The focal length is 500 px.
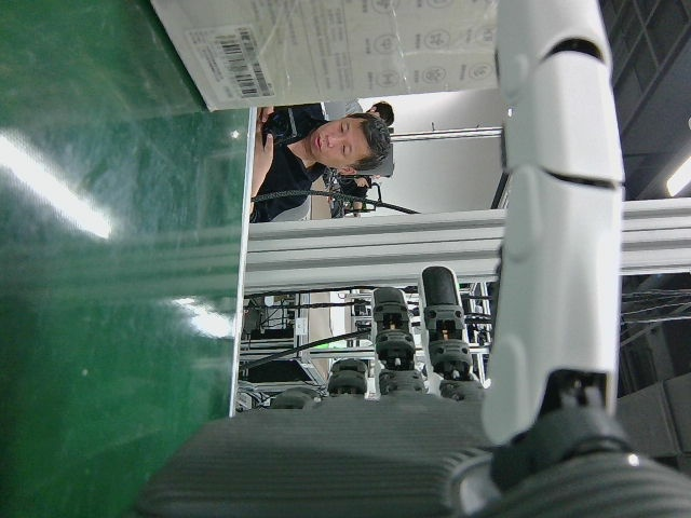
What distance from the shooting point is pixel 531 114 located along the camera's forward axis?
75 millimetres

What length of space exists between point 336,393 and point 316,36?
15.6 cm

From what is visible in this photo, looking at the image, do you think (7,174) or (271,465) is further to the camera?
(7,174)

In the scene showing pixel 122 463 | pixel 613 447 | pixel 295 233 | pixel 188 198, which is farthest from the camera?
pixel 295 233

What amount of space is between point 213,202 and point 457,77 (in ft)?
0.458

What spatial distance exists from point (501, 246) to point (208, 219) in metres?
0.197

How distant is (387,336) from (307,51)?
0.136m

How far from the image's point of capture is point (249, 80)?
249 millimetres

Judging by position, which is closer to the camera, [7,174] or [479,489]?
[479,489]

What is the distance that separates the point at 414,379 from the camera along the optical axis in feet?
0.712

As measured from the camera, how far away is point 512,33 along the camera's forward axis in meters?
0.082

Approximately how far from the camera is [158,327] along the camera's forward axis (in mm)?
183

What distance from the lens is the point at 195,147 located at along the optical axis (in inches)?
9.21

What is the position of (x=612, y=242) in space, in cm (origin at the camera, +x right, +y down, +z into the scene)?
(3.6, -0.3, 6.8)

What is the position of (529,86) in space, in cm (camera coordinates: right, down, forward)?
(2.8, -2.7, 7.7)

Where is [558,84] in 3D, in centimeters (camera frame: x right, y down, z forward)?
(3.1, -2.6, 7.4)

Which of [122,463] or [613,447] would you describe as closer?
[613,447]

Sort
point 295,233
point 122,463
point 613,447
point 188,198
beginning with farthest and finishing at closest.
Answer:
point 295,233 → point 188,198 → point 122,463 → point 613,447

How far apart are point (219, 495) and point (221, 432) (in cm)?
1.4

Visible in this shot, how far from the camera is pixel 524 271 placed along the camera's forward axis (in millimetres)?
70

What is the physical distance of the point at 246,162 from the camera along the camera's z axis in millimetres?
351

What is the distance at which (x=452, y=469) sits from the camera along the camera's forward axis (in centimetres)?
7.6

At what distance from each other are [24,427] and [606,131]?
123 millimetres
